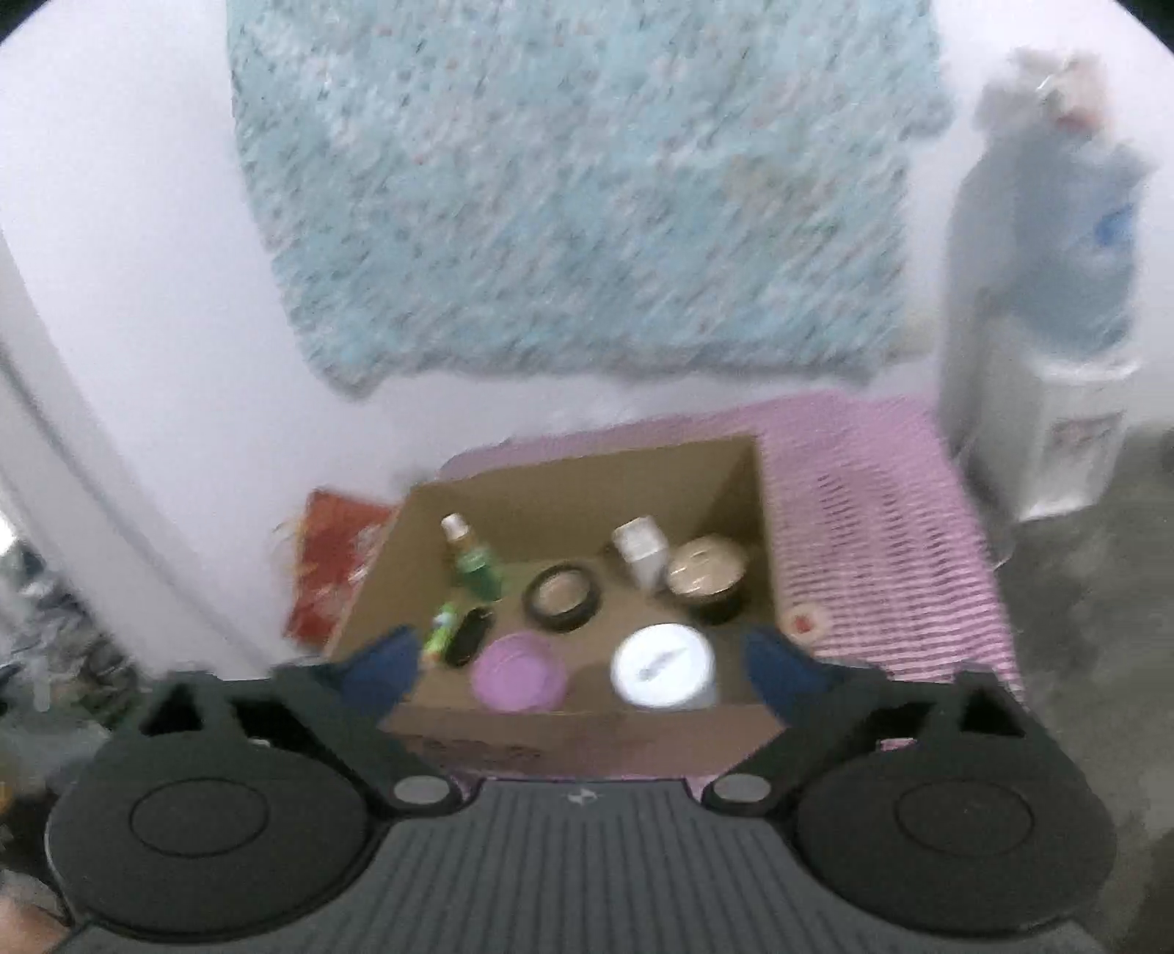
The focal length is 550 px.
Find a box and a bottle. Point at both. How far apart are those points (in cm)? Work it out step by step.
Box: at (540, 514), depth ≈ 41.9 cm
Bottle: at (475, 561), depth ≈ 41.1 cm
Offset in the image plane ≈ 6.1 cm
Depth offset = 41.9 - 41.1 = 0.8 cm
Straight-line distance = √(offset in the image plane² + depth offset²) = √(6.1² + 0.8²) = 6.2 cm
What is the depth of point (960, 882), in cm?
3.4
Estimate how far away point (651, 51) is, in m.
0.603
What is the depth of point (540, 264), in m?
0.882
